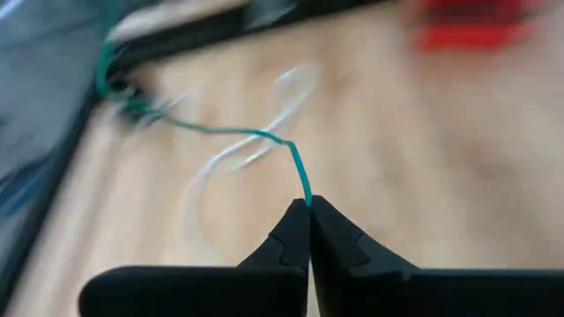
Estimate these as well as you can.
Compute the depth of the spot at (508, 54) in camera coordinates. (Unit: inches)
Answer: ~12.3 in.
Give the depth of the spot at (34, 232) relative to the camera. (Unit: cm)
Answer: ~35.0 cm.
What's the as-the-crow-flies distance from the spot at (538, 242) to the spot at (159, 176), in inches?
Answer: ~14.9 in.
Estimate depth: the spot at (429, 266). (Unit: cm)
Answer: ~22.9 cm.
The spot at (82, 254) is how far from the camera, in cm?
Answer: ~32.3 cm.
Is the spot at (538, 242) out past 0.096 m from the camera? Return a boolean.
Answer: True
